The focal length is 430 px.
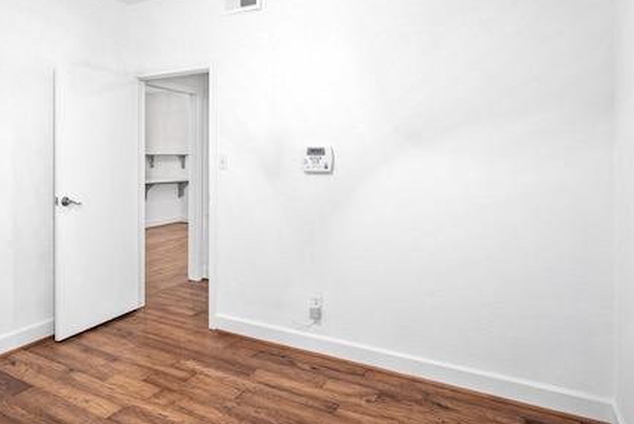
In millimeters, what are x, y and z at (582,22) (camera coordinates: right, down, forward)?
(1325, -966, 2315)

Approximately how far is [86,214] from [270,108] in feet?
5.34

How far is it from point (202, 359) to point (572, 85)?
8.78 feet

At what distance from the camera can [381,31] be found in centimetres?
268

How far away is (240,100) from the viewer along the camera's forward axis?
3.11 metres

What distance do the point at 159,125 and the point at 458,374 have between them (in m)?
6.14

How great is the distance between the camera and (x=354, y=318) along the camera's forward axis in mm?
2943

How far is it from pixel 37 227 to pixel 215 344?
156cm

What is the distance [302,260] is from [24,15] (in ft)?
8.58

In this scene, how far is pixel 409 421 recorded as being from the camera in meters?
2.34

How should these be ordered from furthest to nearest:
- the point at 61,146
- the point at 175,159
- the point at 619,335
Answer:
the point at 175,159 → the point at 61,146 → the point at 619,335

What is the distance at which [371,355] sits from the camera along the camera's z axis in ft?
9.54

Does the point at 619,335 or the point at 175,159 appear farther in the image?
the point at 175,159

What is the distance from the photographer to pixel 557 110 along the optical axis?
2394mm

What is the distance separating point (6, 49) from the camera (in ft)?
8.43

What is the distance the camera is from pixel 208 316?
11.8 ft

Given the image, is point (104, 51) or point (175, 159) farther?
point (175, 159)

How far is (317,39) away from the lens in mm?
2841

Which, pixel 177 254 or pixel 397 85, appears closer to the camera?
pixel 397 85

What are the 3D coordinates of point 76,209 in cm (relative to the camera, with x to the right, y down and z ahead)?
(-181, -1, 301)

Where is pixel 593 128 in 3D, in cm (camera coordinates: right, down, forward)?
(137, -43, 235)

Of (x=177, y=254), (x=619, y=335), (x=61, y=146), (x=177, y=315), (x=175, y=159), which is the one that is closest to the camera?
(x=619, y=335)

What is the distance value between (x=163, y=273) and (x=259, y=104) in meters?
2.68
